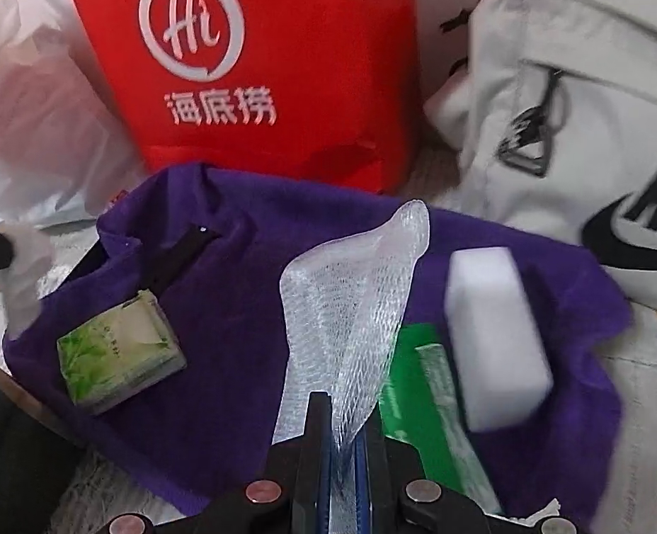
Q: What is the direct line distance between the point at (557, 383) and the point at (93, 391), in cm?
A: ~25.0 centimetres
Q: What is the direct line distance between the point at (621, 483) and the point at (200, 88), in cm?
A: ~35.2 centimetres
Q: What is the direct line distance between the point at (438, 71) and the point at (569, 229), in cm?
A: ~18.0 centimetres
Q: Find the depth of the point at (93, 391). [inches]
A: Its depth is about 8.6 inches.
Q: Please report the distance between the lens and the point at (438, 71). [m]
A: The camera is 0.328 metres from the point at (438, 71).
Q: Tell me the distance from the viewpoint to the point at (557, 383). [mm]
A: I'd estimate 184 millimetres.
